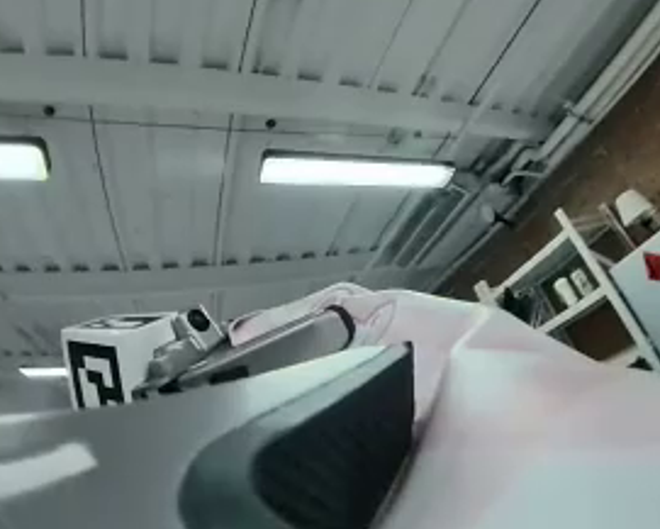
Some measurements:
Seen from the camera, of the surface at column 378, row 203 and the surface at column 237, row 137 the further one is the surface at column 378, row 203.
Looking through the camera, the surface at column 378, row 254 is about 3.46 m away.
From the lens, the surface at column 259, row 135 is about 2.05 m away.
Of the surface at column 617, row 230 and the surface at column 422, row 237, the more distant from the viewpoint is the surface at column 422, row 237.
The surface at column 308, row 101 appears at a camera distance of 1.69 m.
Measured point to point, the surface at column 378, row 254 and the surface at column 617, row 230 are 2.07 m apart.
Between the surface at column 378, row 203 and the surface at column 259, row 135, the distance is 1.24 m.
